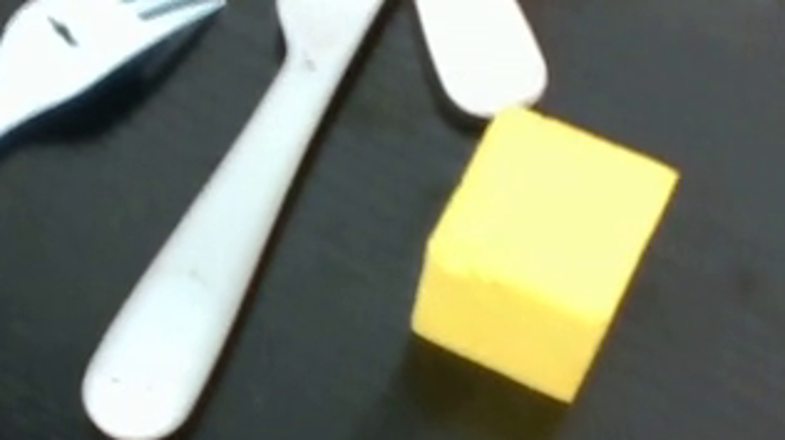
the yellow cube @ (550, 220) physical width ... 1.3 in
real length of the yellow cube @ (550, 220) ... 1.9 in
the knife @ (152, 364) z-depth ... 11.6 in
